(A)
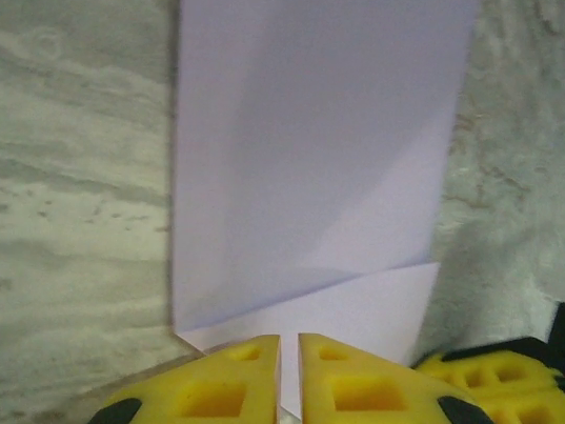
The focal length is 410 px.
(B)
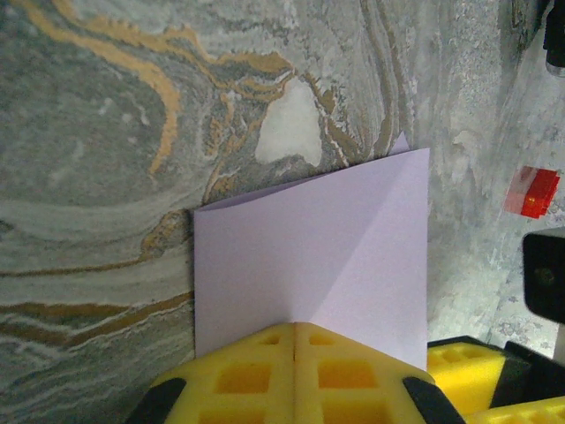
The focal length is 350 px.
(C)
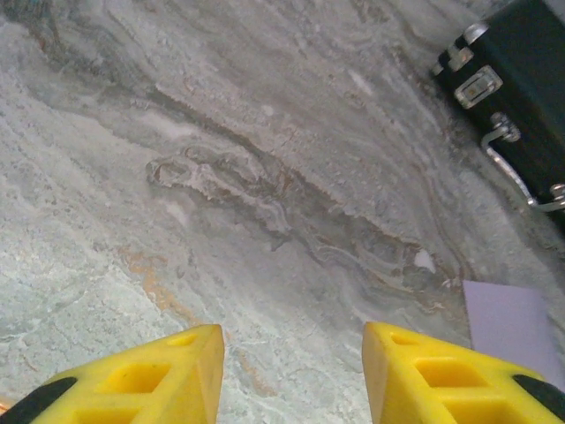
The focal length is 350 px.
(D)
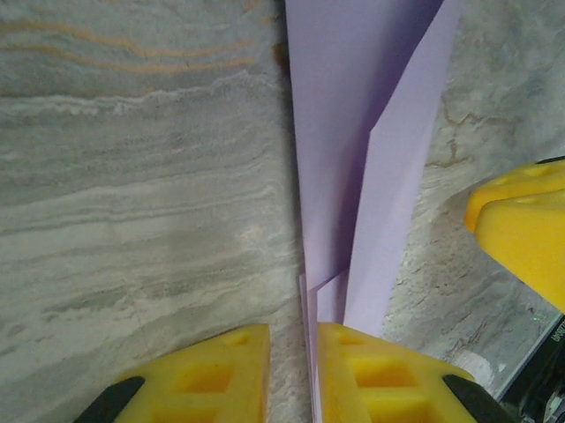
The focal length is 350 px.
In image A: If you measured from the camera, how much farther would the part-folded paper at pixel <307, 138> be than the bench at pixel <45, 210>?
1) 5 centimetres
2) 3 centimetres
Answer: 2
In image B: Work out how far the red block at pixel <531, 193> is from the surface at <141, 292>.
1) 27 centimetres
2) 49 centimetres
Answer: 2
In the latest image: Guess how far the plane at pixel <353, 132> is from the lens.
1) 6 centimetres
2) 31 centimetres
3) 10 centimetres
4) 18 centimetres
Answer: 3
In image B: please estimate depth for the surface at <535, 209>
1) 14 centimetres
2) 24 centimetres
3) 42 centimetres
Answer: 3
